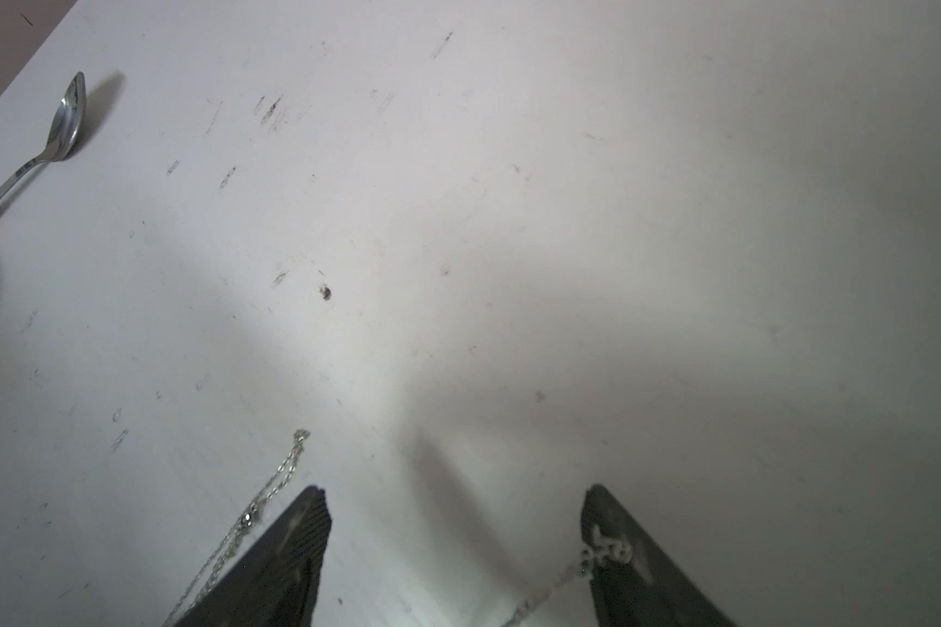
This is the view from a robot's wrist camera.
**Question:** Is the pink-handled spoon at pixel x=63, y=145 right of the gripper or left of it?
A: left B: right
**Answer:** A

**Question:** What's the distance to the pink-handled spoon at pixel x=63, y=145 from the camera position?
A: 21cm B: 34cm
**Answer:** A

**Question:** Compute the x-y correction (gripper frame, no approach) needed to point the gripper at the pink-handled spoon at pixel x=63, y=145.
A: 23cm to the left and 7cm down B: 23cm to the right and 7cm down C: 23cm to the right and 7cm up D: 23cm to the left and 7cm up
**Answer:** D

